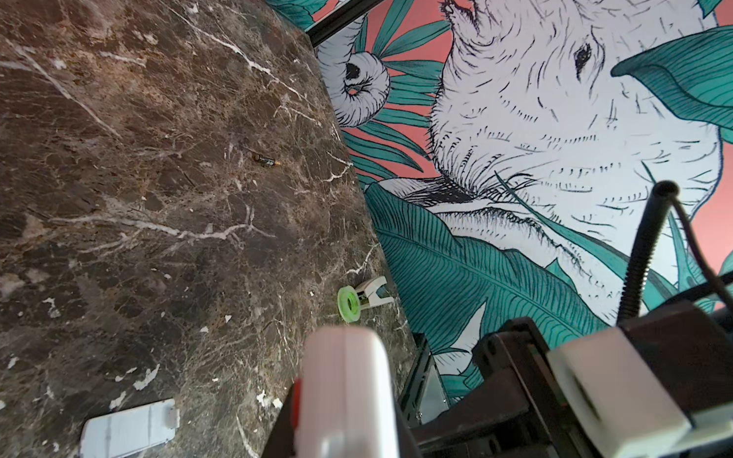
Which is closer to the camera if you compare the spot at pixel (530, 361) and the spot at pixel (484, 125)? the spot at pixel (530, 361)
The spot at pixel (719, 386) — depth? 107 mm
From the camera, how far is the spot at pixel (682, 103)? 603 mm
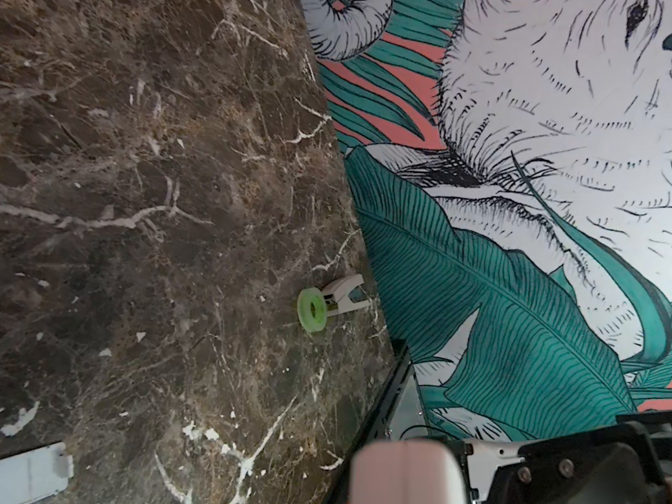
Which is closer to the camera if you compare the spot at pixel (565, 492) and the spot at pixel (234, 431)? the spot at pixel (565, 492)
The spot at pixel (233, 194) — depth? 461 mm
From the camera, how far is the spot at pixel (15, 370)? 261 mm
